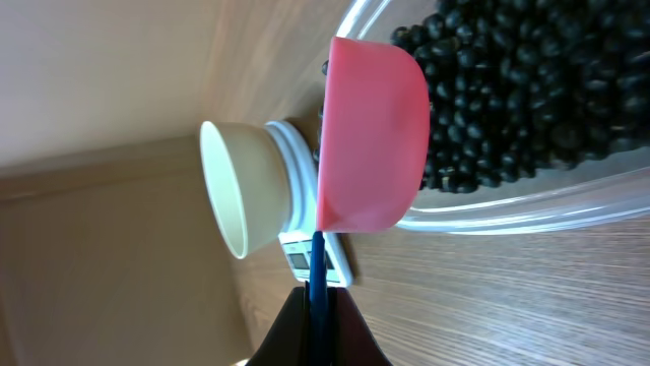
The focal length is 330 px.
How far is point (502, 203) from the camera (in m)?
0.124
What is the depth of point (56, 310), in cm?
91.3
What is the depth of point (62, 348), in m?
0.902
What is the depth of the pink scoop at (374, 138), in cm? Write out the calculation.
True span ≈ 3.4 cm
Edge pixels: (322, 133), (426, 143)
Span in the image = sqrt((426 - 322)^2 + (143 - 133)^2) = 104 px
Distance = focal length * true span / span in the image = 330 * 3.4 / 104 = 10.8 cm
